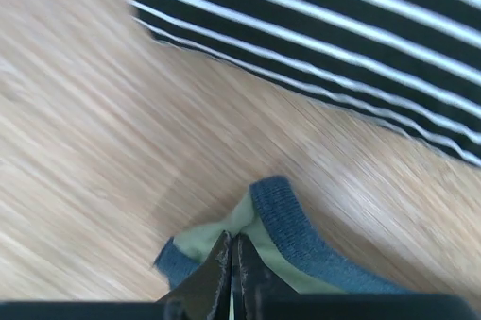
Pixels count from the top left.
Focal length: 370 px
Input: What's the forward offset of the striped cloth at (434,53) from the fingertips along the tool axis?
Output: It's 2.9 centimeters.
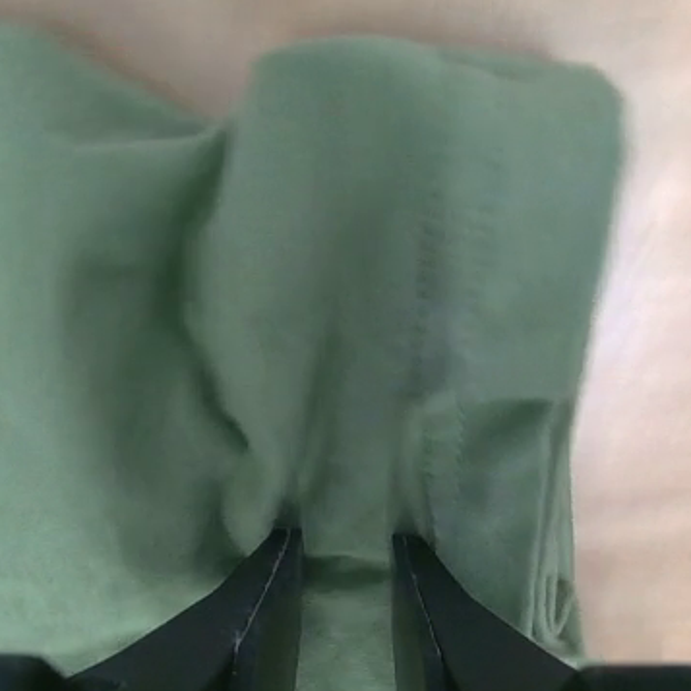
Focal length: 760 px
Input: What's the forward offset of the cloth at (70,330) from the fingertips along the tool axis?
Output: It's 1.7 centimeters.
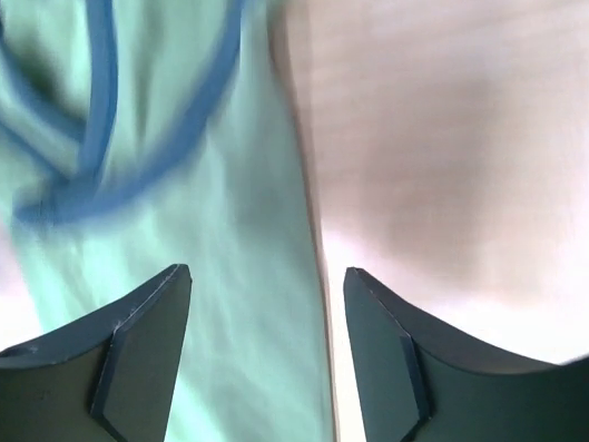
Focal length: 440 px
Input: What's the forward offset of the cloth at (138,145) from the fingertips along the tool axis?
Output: It's 7.7 centimeters.
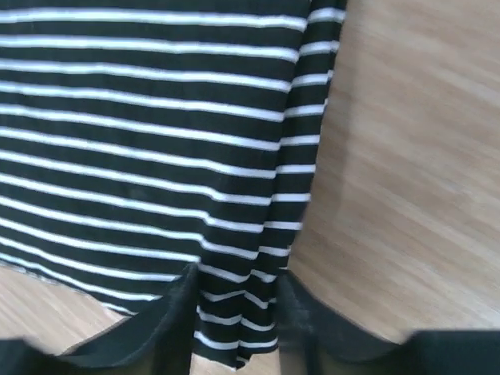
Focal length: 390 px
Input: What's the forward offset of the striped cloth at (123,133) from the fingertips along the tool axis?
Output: It's 5.0 centimeters.
